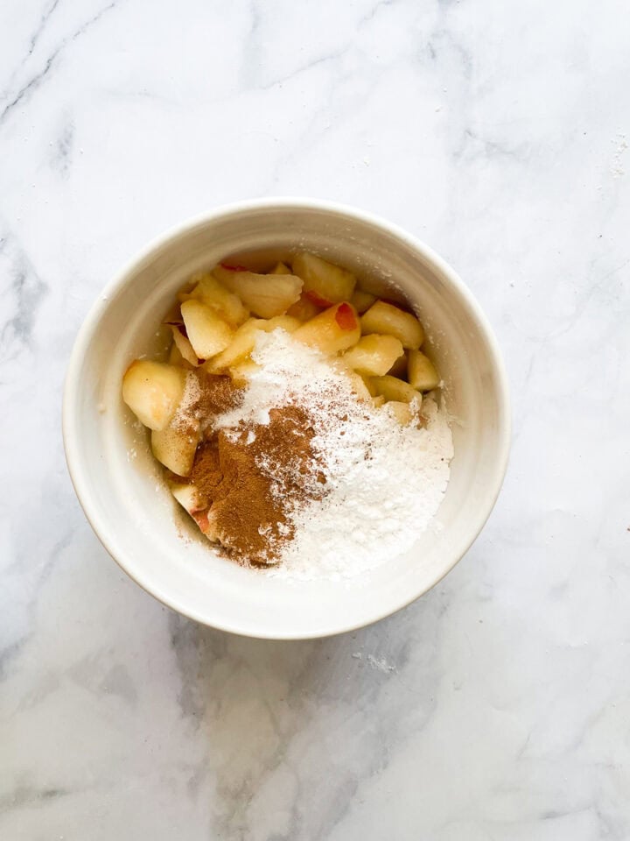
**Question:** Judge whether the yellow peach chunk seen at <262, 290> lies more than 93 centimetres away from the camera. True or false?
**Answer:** false

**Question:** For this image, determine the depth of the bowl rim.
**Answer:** 45.0 centimetres

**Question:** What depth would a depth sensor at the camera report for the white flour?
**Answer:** 46.8 centimetres

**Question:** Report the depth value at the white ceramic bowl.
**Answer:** 48.1 centimetres

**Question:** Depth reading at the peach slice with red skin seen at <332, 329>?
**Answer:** 47.7 centimetres

